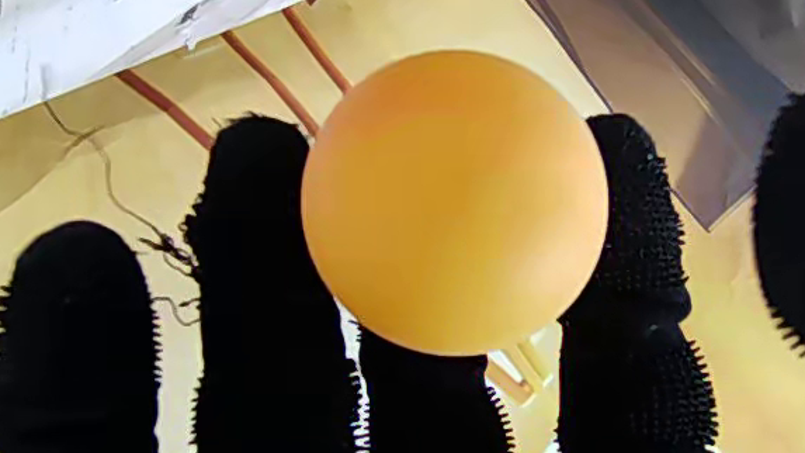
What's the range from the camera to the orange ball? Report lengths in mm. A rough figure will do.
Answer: ~84 millimetres.
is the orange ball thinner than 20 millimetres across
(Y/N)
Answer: N.
